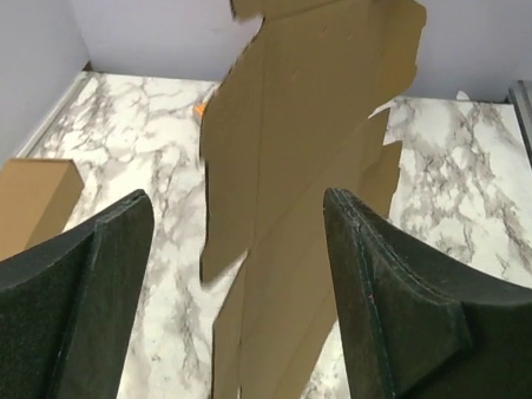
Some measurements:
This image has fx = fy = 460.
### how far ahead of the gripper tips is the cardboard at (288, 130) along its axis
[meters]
0.041 meters from the fingertips.

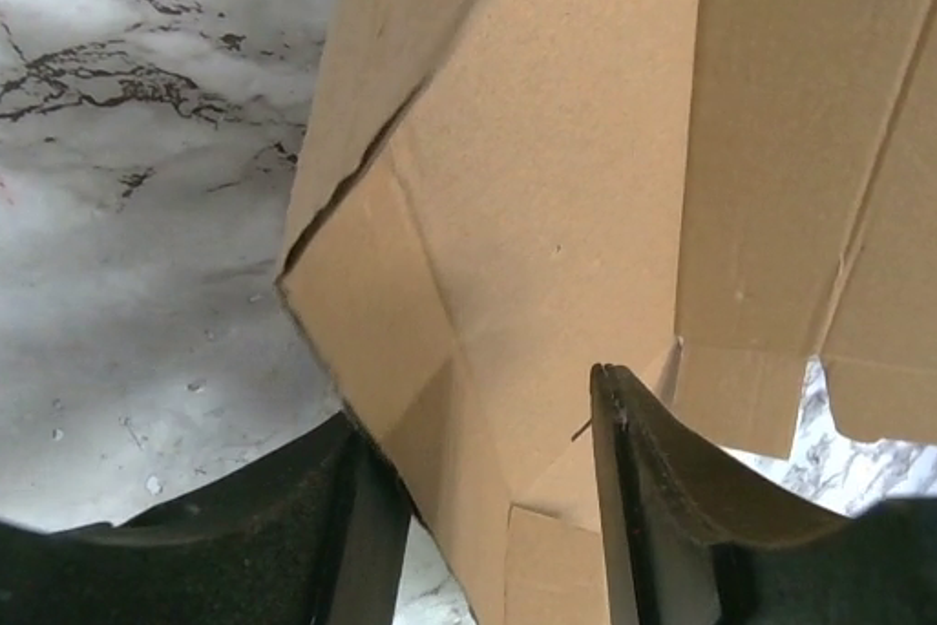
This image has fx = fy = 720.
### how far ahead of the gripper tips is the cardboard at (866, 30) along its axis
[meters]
0.068 meters from the fingertips.

